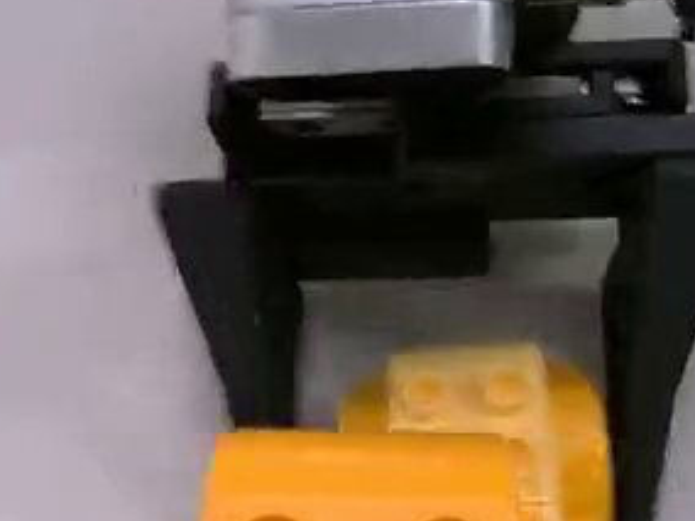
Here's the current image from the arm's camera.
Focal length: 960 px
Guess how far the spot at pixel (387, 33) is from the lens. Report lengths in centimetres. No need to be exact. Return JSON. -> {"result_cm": 14}
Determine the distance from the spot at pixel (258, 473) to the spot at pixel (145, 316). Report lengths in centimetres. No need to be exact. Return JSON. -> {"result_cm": 18}
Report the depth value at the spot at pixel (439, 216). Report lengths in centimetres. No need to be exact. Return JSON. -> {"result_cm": 23}
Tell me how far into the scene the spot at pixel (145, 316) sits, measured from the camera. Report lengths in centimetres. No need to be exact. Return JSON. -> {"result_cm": 27}
